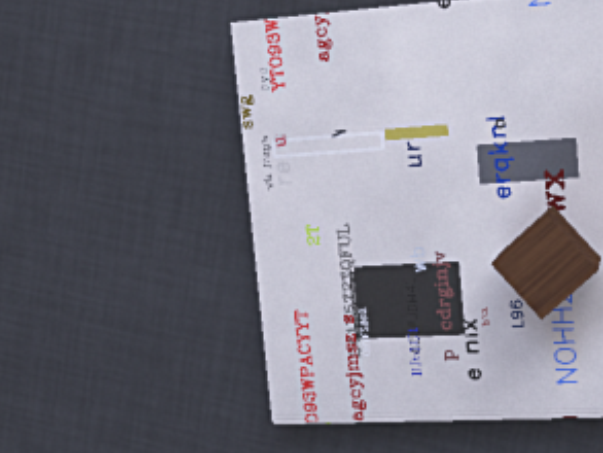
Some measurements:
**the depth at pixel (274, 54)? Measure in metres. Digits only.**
0.350

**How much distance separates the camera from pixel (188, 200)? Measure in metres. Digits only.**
0.379

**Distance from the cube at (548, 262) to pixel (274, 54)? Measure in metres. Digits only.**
0.115

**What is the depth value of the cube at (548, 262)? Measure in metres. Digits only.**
0.308

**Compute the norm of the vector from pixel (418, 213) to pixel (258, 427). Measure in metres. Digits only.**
0.102

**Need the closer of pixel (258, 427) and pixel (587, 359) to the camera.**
pixel (587, 359)

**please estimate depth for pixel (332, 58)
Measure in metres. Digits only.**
0.344

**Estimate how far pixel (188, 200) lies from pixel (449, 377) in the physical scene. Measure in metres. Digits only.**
0.112

